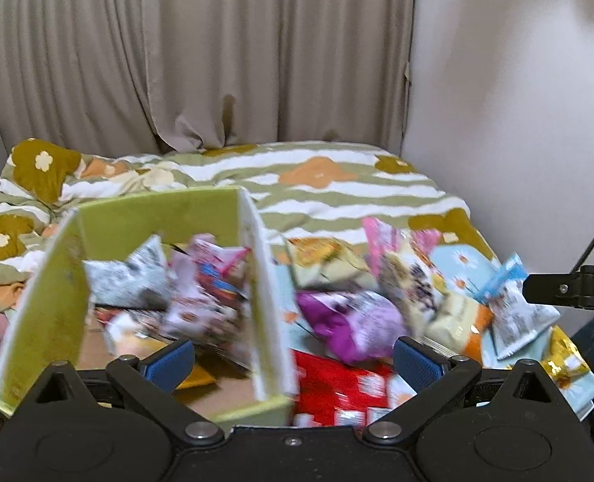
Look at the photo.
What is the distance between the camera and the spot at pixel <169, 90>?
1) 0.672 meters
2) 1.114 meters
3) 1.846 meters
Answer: 2
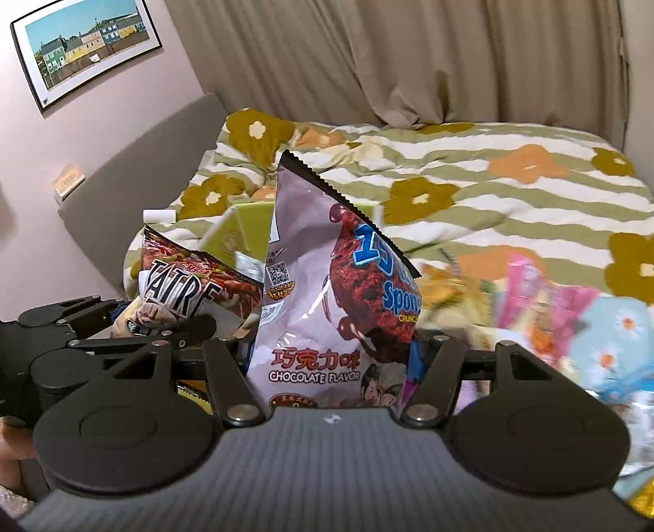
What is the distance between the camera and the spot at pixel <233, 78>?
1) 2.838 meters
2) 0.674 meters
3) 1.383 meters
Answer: 3
